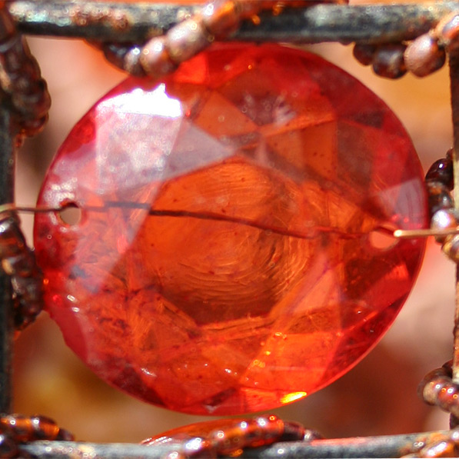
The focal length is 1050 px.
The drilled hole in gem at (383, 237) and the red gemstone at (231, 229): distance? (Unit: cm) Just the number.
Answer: 0.7
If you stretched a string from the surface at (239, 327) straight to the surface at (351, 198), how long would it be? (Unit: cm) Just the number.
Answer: 0.8
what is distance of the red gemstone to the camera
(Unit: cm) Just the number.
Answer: 4.6
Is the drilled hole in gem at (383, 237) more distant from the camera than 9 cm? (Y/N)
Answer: N
